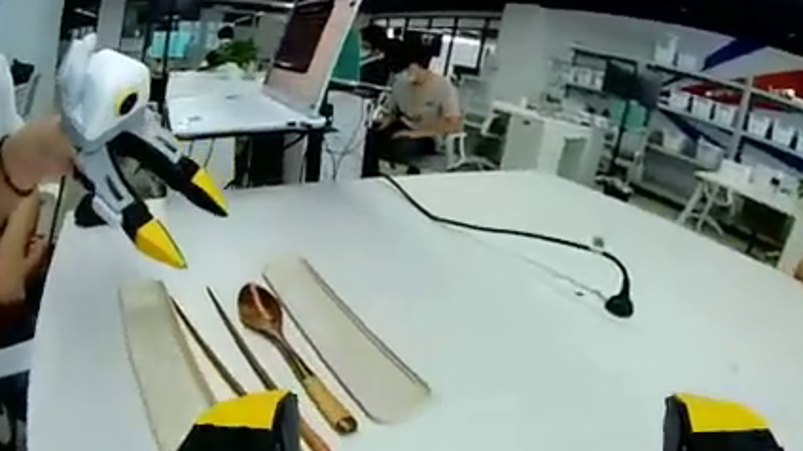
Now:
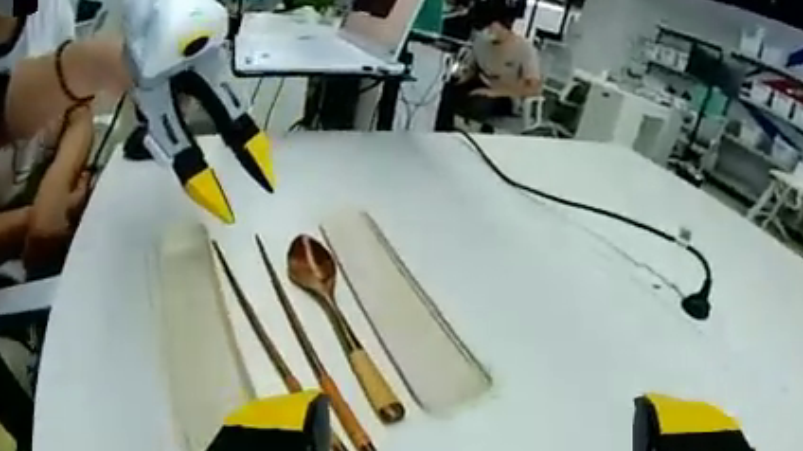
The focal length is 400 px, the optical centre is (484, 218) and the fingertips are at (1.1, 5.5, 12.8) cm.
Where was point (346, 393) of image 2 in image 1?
[304, 412]
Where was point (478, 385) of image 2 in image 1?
[421, 397]
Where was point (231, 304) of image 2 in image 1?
[194, 349]
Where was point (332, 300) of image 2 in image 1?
[282, 337]
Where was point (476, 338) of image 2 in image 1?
[414, 357]
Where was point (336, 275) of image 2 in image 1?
[282, 315]
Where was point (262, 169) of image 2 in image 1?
[213, 198]
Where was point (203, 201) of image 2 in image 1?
[154, 252]
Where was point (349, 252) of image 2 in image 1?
[292, 295]
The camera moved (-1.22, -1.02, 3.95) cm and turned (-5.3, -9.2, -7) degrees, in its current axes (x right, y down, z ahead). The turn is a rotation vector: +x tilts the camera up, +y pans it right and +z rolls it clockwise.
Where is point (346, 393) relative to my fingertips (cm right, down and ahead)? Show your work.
Same point in image 1: (304, 412)
Lens distortion: too large to triangulate
Depth by eye: about 22.3 cm
Right of the camera: about -8.6 cm
Down from the camera: about 11.0 cm
From the fingertips = (right, down, depth) - fingertips = (-8.6, 11.0, 22.3) - (1.1, 5.5, 12.8) = (-9.7, 5.5, 9.5) cm
Is that point where the fingertips would close? no
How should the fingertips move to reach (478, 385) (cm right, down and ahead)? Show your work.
Same point in image 1: (421, 397)
Lens distortion: too large to triangulate
Depth by eye: about 25.8 cm
Right of the camera: about -0.4 cm
Down from the camera: about 11.5 cm
From the fingertips = (right, down, depth) - fingertips = (-0.4, 11.5, 25.8) - (1.1, 5.5, 12.8) = (-1.5, 6.0, 13.0) cm
Is that point where the fingertips would close? no
